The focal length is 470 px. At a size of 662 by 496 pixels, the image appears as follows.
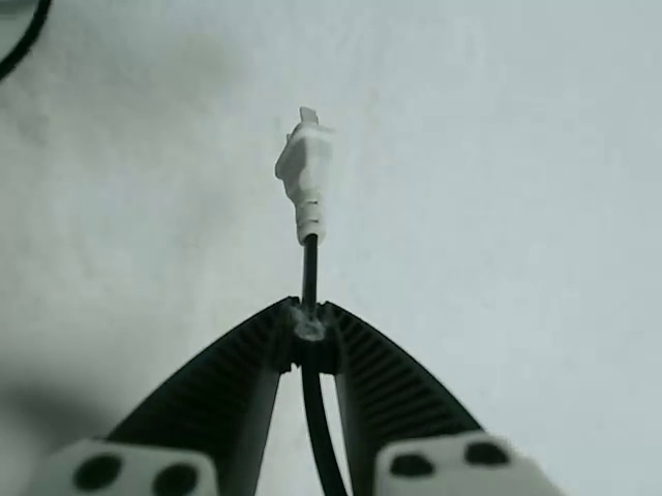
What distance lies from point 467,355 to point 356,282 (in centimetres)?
7.9

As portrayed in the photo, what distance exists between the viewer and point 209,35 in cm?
21.9

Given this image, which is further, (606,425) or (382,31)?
(606,425)

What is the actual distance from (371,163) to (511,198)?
3.06 inches

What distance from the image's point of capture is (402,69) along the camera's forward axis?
0.230 meters

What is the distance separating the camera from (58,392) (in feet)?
0.827

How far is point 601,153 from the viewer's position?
24.8 centimetres

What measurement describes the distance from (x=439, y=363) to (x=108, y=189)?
0.651ft

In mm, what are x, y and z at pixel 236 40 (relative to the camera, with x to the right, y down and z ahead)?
(-49, -98, 221)

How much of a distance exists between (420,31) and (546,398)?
0.714ft

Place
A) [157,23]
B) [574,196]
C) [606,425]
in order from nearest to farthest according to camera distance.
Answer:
1. [157,23]
2. [574,196]
3. [606,425]

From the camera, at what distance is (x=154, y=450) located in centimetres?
7.7

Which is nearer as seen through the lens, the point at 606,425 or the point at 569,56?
the point at 569,56

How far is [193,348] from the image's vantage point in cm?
25.3

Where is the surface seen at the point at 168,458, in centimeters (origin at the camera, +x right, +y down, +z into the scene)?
(-2.7, 3.3, 7.4)

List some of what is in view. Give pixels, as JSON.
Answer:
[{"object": "black cord", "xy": [310, 265]}]

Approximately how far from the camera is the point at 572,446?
0.288 meters

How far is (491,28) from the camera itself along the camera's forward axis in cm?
23.0
